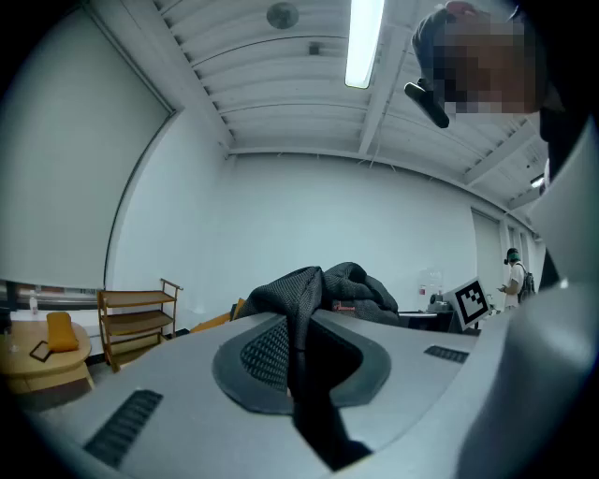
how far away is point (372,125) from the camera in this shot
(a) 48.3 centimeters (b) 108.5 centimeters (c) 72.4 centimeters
b
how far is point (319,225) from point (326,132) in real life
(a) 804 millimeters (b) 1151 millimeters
b
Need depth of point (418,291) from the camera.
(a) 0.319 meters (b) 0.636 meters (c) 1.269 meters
c
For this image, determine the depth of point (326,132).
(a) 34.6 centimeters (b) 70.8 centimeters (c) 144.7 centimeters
c
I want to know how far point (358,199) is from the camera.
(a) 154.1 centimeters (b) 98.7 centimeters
a
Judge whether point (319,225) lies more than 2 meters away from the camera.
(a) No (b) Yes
a
